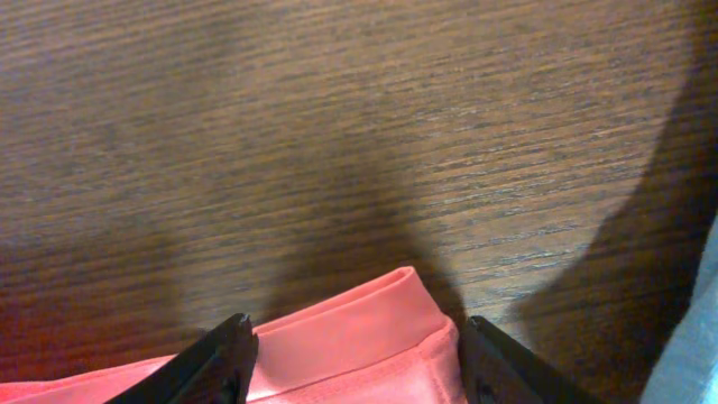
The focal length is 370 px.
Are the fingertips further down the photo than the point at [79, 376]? no
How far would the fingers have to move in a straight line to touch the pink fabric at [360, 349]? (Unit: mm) 7
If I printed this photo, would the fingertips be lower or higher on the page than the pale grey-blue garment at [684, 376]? higher
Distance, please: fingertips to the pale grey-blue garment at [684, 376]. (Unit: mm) 71
